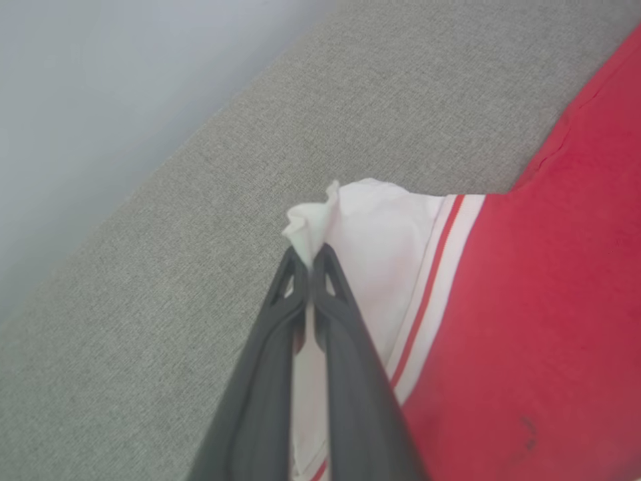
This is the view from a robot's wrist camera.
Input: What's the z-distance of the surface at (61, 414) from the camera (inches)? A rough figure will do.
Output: 8 inches
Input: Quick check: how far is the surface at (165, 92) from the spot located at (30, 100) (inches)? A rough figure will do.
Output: 5 inches
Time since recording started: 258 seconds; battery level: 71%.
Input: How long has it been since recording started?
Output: 258 seconds
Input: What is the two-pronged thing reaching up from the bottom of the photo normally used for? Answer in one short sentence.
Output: It is used for picking up and holding things.
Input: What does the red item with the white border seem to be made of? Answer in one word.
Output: Fabric
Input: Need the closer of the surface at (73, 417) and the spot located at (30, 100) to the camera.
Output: the surface at (73, 417)
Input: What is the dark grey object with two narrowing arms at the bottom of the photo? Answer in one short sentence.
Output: It is a gripper.
